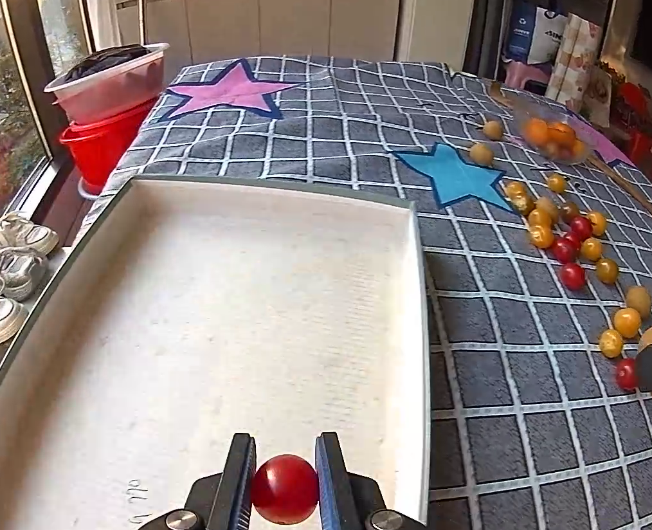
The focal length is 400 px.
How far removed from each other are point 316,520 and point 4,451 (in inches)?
6.53

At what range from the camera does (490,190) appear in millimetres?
368

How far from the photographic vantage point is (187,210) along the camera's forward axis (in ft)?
0.95

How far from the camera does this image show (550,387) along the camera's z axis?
0.21 meters

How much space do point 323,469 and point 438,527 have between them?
4.06 inches

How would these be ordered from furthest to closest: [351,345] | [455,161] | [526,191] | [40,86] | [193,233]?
1. [40,86]
2. [455,161]
3. [526,191]
4. [193,233]
5. [351,345]

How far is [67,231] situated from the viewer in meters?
1.08

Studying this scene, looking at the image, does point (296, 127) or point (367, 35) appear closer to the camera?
point (296, 127)

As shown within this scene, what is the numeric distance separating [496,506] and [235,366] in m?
0.15

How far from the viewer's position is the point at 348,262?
26.7 centimetres

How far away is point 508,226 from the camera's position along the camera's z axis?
32.6cm

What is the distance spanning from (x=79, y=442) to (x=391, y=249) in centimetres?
23.3

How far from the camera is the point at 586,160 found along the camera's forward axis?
19.46 inches

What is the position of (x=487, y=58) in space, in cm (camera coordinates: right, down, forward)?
(75.3, -99.0, 156.7)

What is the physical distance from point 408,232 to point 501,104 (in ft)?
1.59

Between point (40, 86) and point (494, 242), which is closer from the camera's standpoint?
point (494, 242)

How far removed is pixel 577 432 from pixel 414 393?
0.12m

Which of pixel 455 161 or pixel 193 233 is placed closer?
pixel 193 233

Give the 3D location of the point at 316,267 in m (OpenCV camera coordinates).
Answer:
(-0.006, 0.001, 0.261)

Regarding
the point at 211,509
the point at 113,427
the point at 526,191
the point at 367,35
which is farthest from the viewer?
the point at 367,35

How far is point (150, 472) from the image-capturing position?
15.2 cm

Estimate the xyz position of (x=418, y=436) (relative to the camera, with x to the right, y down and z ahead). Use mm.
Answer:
(41, 71, 154)

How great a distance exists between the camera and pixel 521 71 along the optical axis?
1560 millimetres
